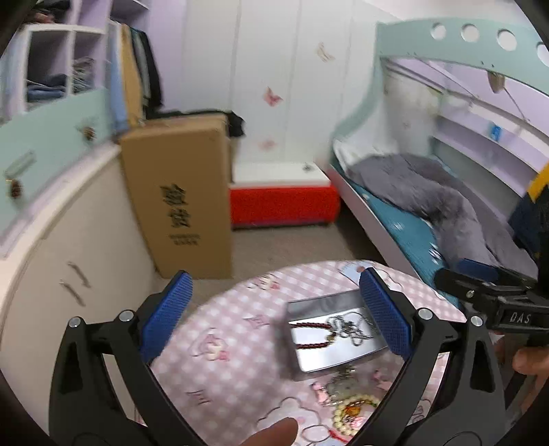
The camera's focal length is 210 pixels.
So how far away from us is the surface at (190, 127) in this picture (feet)? No need to be exact.
2 feet

Find the distance between the surface at (363, 52) and the camera. In feet, please. No need to be exact.
4 feet

Let me know the depth of the surface at (416, 84). In feet, please. No need to be exact.
4 feet

Tell me how far into the scene the surface at (305, 245) sits, measured from the camera. In feet, please. No need to be exact.
5 feet

If you measured straight from the surface at (363, 52) to the surface at (273, 201) with a ruler, what would you get (feet)? No need to be exact.
4 feet

what is distance of the surface at (299, 134) to the camera
In feet, please. No need to be exact.
5 feet

Looking at this photo, is the surface at (379, 270) or the surface at (273, 201) farther from where the picture was taken?
the surface at (273, 201)

